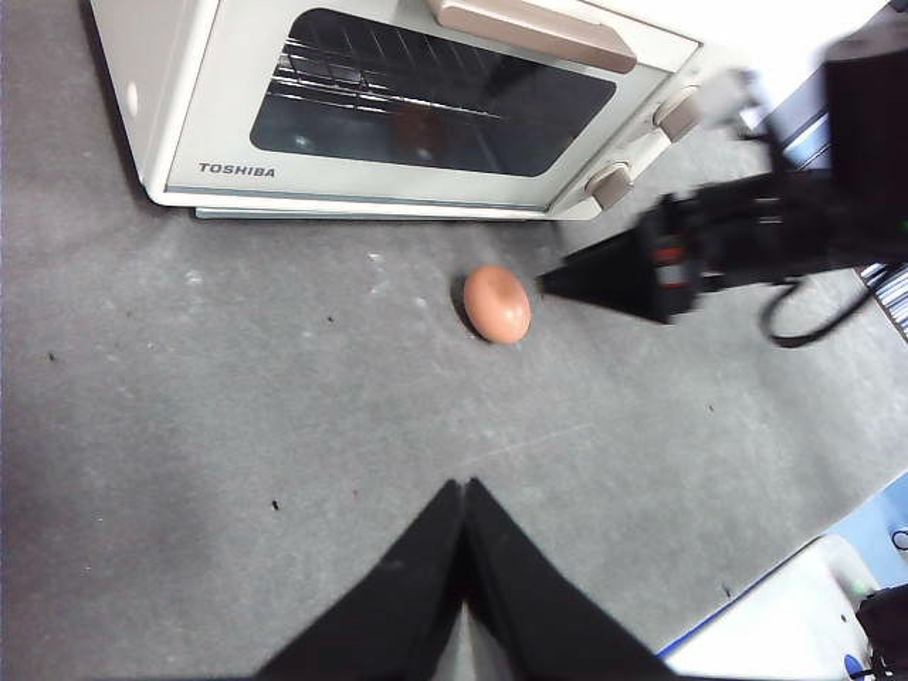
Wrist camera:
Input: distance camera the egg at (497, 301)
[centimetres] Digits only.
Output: 45.6
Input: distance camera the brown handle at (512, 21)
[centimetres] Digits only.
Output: 29.3
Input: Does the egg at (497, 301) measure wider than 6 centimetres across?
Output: Nope.
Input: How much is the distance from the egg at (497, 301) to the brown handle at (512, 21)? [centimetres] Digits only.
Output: 20.0
